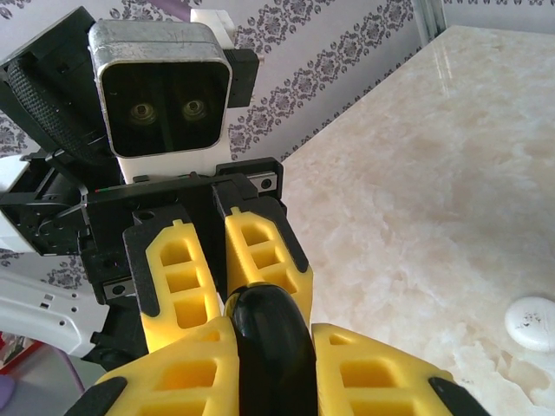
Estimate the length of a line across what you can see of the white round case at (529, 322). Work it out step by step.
Physical size: about 4.7 cm
Edge pixels: (529, 296), (529, 348)
Size in pixels = 348 - 296 = 52 px
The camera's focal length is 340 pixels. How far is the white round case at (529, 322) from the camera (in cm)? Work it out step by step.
Depth = focal length * physical size / size in pixels = 340 * 4.7 / 52 = 30.7 cm
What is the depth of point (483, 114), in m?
0.503
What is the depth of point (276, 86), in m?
0.687
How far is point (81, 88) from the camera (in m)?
0.139
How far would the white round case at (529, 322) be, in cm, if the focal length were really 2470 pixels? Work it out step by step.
Depth = focal length * physical size / size in pixels = 2470 * 4.7 / 52 = 223.2 cm
